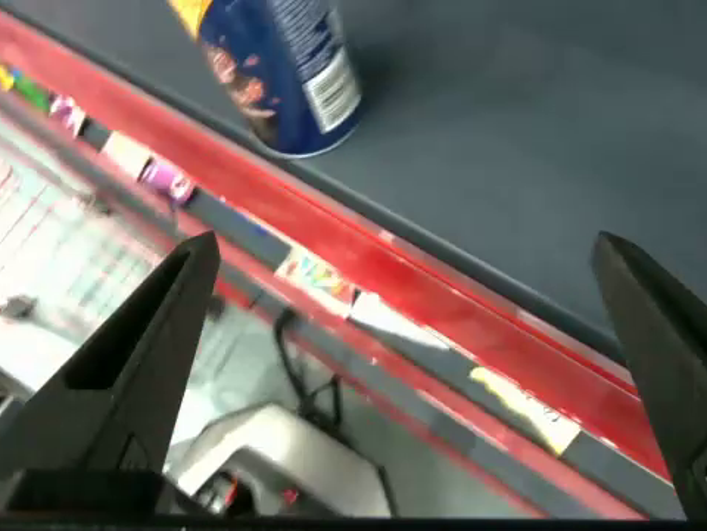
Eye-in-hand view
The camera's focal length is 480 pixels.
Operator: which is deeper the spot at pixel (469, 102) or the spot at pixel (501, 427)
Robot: the spot at pixel (501, 427)
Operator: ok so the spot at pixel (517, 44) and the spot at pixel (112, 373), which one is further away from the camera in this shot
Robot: the spot at pixel (517, 44)
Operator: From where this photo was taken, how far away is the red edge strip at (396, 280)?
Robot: 23.0 centimeters
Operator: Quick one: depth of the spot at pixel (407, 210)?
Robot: 22.7 centimeters
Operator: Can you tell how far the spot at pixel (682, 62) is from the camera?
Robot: 23.4 centimeters
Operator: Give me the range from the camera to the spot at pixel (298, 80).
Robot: 20.8 centimeters
